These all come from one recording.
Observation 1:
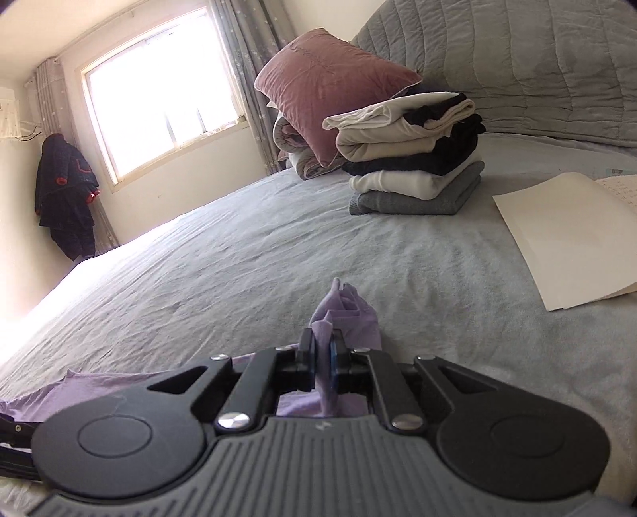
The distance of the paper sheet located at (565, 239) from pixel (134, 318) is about 570 millimeters.
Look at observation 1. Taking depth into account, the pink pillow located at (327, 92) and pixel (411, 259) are 718 millimeters apart.
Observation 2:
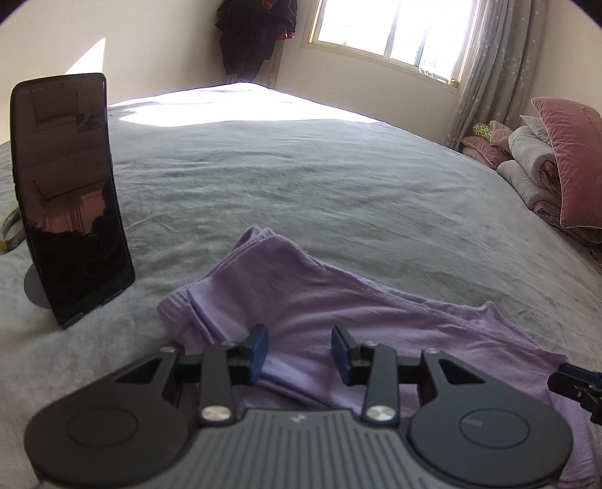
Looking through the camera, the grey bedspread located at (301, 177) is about 394 millimeters away.
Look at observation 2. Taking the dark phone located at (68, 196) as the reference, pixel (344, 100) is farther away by 2004 millimeters.
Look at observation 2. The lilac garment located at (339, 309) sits 177 millimeters from the camera.
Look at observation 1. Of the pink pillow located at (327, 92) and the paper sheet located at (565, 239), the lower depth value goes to the paper sheet.
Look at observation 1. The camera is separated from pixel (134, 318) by 406 millimeters.
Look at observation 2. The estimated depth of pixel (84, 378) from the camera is 114 millimeters.
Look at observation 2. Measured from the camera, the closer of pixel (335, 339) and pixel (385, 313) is pixel (335, 339).
